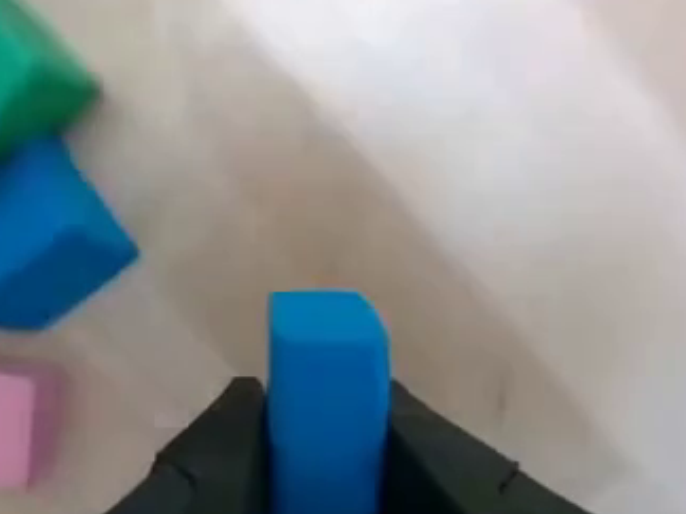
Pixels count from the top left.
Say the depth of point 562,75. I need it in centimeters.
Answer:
13.4 cm.
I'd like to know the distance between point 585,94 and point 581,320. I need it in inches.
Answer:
1.7 in.
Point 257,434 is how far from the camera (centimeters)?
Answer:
8.1 cm.
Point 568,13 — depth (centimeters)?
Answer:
13.2 cm.
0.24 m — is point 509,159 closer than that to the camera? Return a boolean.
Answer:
True
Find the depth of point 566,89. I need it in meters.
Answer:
0.134 m.
